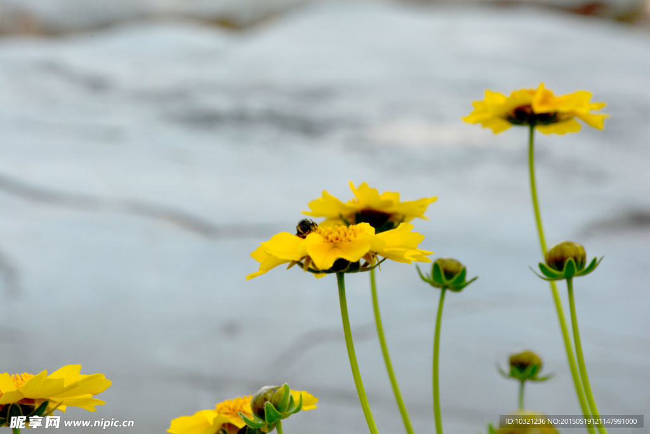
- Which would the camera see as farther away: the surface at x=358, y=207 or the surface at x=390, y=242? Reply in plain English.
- Ranking the surface at x=358, y=207 and the surface at x=390, y=242 by depth, the farther comes out as the surface at x=358, y=207.
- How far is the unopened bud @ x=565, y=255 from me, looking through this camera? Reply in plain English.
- The unopened bud @ x=565, y=255 sits 9.4 inches from the camera.
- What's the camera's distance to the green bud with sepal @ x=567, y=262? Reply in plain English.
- The green bud with sepal @ x=567, y=262 has a depth from the camera of 9.2 inches.
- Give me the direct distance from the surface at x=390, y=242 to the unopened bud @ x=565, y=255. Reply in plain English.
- distance from the surface at x=390, y=242 to the unopened bud @ x=565, y=255 is roughly 2.2 inches
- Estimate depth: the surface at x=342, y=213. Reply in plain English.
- Seen from the camera, the surface at x=342, y=213 lies at a depth of 10.2 inches.
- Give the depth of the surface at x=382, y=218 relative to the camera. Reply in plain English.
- The picture puts the surface at x=382, y=218 at a depth of 10.3 inches.
